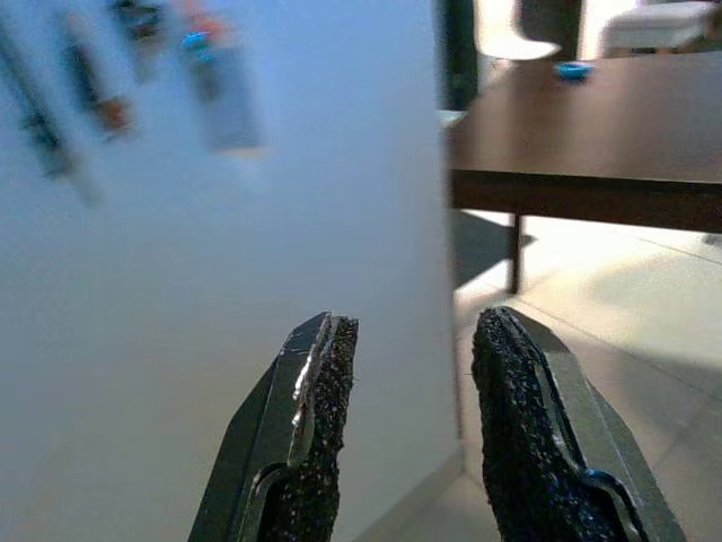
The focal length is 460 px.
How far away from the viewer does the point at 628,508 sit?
6.0cm

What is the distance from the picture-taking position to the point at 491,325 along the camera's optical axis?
9.9 centimetres

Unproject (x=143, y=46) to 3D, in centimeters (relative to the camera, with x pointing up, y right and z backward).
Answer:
(17.3, -17.2, -35.5)

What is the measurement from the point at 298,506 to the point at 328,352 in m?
0.030

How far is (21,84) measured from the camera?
32.0 centimetres

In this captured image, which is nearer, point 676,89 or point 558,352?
point 558,352

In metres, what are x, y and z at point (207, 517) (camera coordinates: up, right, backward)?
(-0.034, -0.022, -0.063)

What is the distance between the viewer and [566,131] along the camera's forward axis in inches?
32.95

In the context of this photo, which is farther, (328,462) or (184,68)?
(184,68)

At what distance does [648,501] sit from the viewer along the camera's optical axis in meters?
0.061

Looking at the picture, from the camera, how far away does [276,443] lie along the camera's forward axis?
0.228 feet

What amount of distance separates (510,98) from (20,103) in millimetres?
857

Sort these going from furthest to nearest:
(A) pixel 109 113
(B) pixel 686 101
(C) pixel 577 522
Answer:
(B) pixel 686 101, (A) pixel 109 113, (C) pixel 577 522

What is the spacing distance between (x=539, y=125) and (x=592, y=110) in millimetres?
112

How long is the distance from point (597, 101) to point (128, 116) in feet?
2.782

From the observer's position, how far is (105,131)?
1.187 ft

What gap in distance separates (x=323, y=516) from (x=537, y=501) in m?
0.033

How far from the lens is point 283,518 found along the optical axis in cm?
6.3

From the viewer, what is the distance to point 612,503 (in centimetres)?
6.1

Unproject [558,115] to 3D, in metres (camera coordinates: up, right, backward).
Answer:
(0.292, 0.368, -0.869)

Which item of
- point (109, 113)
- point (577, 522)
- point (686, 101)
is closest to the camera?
point (577, 522)

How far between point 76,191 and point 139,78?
103 mm

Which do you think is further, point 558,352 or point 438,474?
point 438,474
